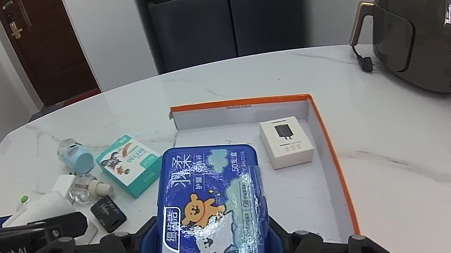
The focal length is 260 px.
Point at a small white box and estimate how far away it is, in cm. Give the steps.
Pixel: (286, 142)
Endpoints: (264, 147), (307, 137)
Size in pixels = √((307 − 264)² + (147 − 137)²) = 44 px
True size ≈ 6.2 cm
Depth = focal length × true size ÷ size in pixels = 260 × 6.2 ÷ 44 = 36.6 cm
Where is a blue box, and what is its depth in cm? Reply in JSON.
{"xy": [211, 212], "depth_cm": 12.1}
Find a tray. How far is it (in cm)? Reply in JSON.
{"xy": [340, 177], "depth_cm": 26.8}
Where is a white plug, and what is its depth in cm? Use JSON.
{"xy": [45, 205], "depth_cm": 15.9}
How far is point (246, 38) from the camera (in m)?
1.29
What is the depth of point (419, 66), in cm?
37.0
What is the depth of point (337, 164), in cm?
28.0
